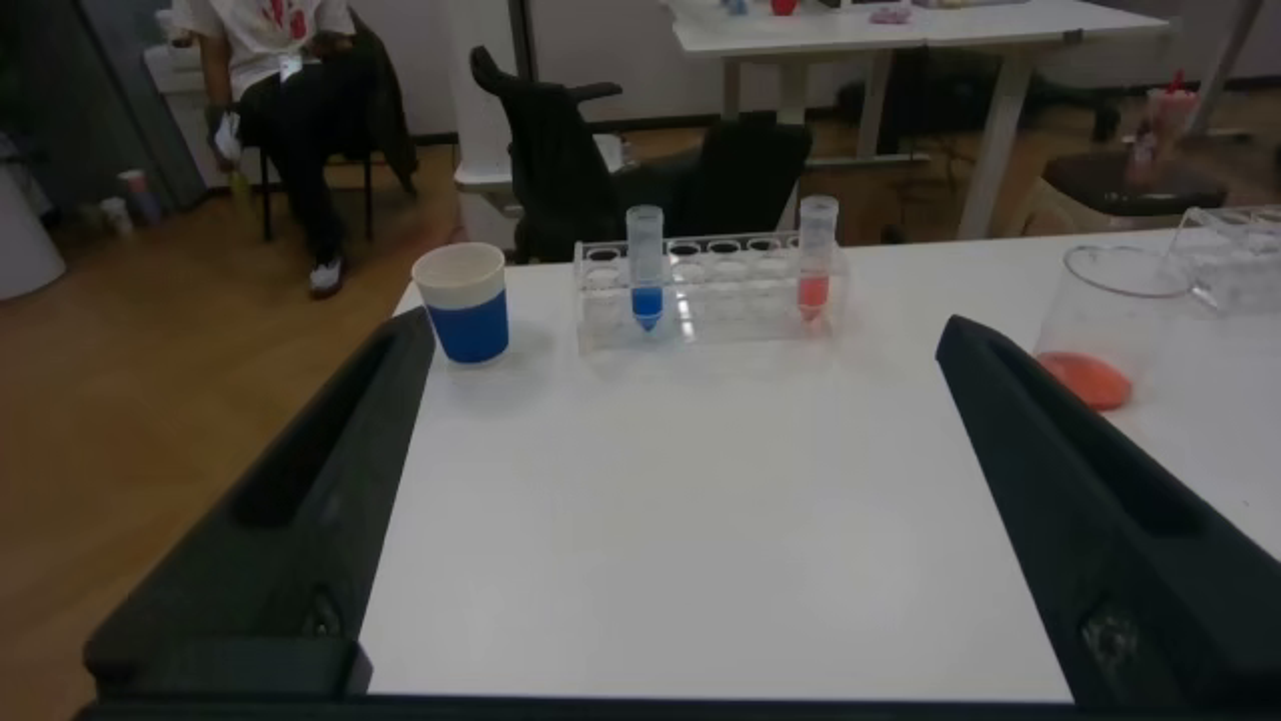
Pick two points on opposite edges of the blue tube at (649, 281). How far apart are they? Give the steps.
True size ≈ 10.9 cm
Edges: (642, 205), (654, 328)
Size in the image = √((654 − 642)² + (328 − 205)²) = 124 px
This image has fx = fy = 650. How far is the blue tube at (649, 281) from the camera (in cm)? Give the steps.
Distance from the camera = focal length × true size ÷ size in the image = 650 × 10.9 ÷ 124 = 57.1 cm
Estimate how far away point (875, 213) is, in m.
2.397
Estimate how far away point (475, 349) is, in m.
0.556
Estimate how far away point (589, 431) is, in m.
0.498
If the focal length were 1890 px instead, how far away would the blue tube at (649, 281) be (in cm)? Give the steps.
Distance from the camera = focal length × true size ÷ size in the image = 1890 × 10.9 ÷ 124 = 166.1 cm
